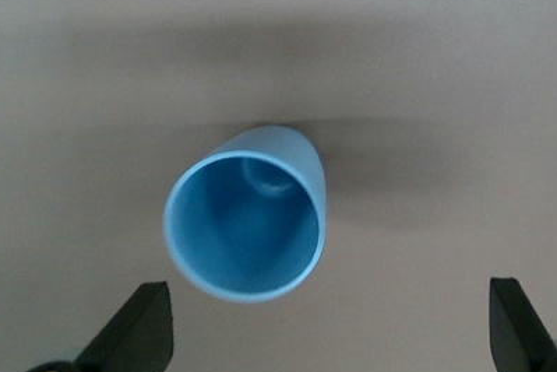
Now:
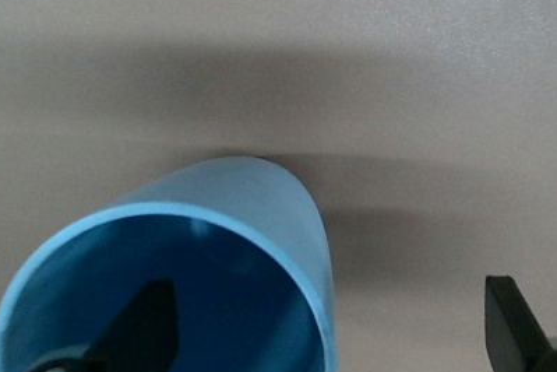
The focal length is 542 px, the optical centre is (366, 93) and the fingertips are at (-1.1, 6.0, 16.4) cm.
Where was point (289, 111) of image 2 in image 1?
[308, 79]
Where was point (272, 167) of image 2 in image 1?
[294, 134]
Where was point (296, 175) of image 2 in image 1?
[313, 142]
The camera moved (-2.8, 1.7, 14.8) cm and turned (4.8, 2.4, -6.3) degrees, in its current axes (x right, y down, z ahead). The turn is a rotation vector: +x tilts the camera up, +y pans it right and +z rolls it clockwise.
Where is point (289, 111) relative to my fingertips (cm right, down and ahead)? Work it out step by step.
In image 1: (308, 79)
Lens distortion: too large to triangulate
Depth ≈ 21.6 cm
Right of the camera = (x - centre x) * depth / focal length = (289 - 366) * 21.6 / 542 = -3.1 cm
Down from the camera = (y - centre y) * depth / focal length = (111 - 93) * 21.6 / 542 = 0.7 cm
From the fingertips = (right, down, depth) - fingertips = (-3.1, 0.7, 21.6) - (-1.1, 6.0, 16.4) = (-2.0, -5.3, 5.2) cm
Would the fingertips close on that exact spot? no
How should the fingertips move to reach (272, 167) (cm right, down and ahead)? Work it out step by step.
In image 1: (294, 134)
Lens distortion: small
With the camera's turn undone = (294, 134) rotated by (-4.8, -2.4, 6.3) degrees = (263, 171)
Parallax in x = 263 - 272 = -9 px, too small to triangulate
Depth ≈ 21.0 cm
Right of the camera = (x - centre x) * depth / focal length = (272 - 366) * 21.0 / 542 = -3.6 cm
Down from the camera = (y - centre y) * depth / focal length = (167 - 93) * 21.0 / 542 = 2.9 cm
From the fingertips = (right, down, depth) - fingertips = (-3.6, 2.9, 21.0) - (-1.1, 6.0, 16.4) = (-2.5, -3.1, 4.6) cm
Would the fingertips close on that exact spot? no
